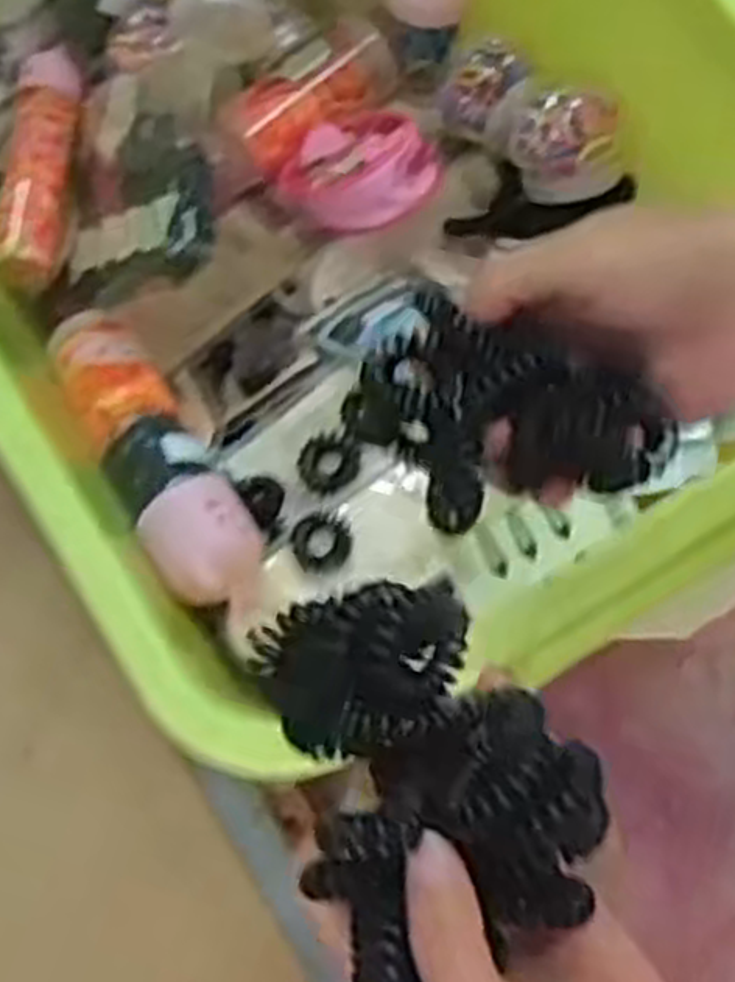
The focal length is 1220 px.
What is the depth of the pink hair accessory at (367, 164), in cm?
72.3
